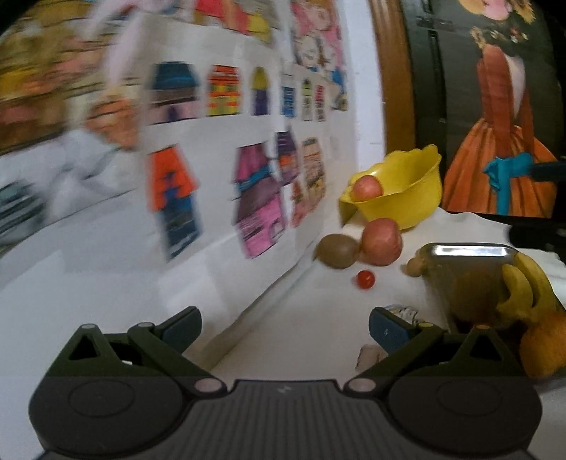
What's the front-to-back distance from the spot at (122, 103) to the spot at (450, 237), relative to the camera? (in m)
0.318
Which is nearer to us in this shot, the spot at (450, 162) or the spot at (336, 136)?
spot at (336, 136)
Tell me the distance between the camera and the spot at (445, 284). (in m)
0.313
